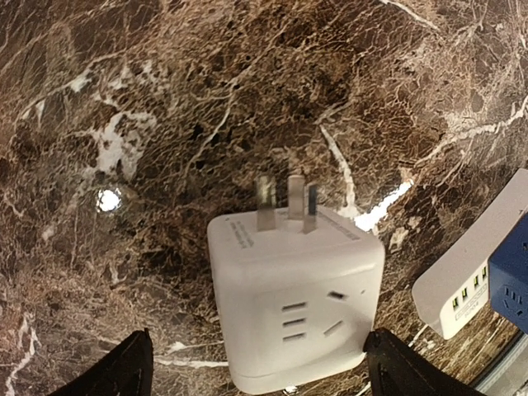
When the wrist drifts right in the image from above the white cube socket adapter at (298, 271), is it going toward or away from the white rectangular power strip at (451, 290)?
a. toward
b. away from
a.
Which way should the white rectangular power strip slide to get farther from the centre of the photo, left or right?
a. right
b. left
a.
